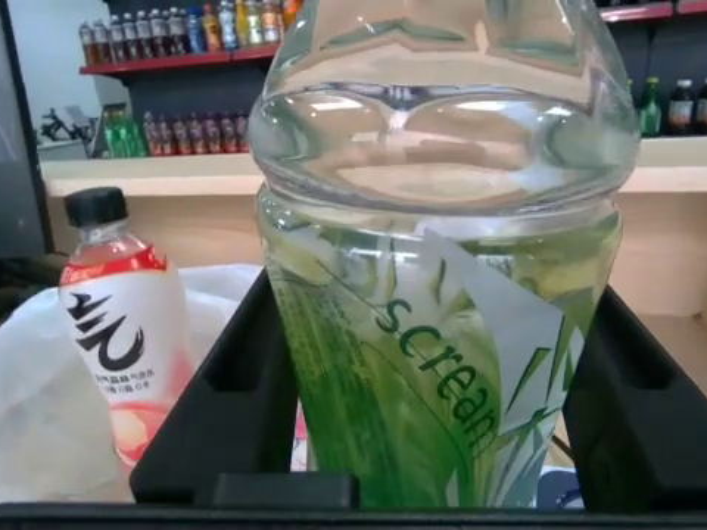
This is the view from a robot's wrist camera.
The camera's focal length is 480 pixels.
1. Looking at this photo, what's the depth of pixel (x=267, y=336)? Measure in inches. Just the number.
3.7
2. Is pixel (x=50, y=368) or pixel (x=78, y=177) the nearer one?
pixel (x=50, y=368)
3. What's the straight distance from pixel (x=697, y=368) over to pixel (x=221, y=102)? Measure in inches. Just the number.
83.7
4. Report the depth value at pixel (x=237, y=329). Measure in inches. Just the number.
3.7
